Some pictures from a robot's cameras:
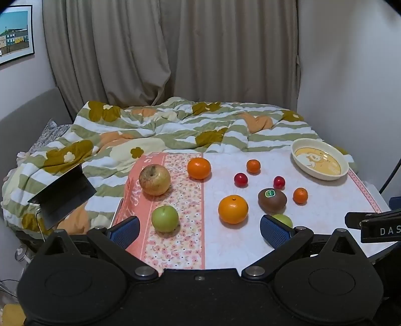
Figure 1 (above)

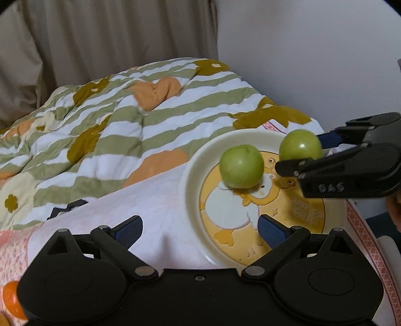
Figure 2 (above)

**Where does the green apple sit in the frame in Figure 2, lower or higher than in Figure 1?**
higher

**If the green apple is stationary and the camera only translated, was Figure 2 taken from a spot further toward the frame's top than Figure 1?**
no

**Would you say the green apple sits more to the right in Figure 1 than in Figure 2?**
no

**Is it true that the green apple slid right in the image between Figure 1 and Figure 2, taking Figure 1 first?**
yes

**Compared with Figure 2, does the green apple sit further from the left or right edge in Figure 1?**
right

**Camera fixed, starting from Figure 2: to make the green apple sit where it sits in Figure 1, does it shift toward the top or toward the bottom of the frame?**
toward the bottom

